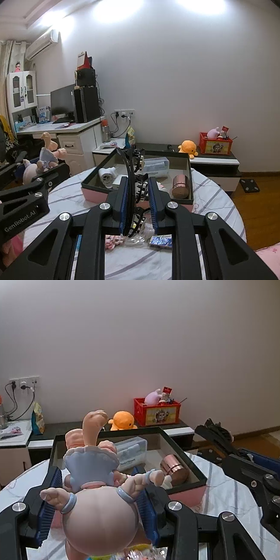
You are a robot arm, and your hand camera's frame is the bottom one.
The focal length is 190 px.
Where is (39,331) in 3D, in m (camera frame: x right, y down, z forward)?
(-0.685, -0.653, 1.095)

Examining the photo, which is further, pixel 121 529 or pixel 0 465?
pixel 0 465

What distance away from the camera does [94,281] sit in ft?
3.592

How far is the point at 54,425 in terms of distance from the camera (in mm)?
1318

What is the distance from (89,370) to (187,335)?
899 millimetres

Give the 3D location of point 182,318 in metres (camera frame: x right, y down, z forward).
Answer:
(0.410, -0.859, 1.426)

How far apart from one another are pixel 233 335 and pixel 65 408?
180.8cm

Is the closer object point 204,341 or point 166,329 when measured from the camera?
point 166,329

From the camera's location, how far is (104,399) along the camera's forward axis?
1.445 metres

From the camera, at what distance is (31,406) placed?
4.075ft

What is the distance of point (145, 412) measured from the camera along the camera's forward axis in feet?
4.449

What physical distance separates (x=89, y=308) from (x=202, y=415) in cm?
140.9

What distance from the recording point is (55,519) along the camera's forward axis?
238mm

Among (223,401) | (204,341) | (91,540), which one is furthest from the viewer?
(223,401)

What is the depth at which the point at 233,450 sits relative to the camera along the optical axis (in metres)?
0.144

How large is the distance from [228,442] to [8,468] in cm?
129.3

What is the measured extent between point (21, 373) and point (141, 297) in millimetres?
1112

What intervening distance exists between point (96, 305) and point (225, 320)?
1.275 metres

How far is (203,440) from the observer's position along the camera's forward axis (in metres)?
1.954

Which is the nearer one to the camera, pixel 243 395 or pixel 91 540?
pixel 91 540

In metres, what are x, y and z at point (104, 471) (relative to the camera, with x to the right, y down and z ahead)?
(-0.019, 0.029, 0.102)

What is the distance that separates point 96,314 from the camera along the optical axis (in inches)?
47.09

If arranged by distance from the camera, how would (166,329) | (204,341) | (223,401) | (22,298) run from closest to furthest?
(22,298) < (166,329) < (204,341) < (223,401)
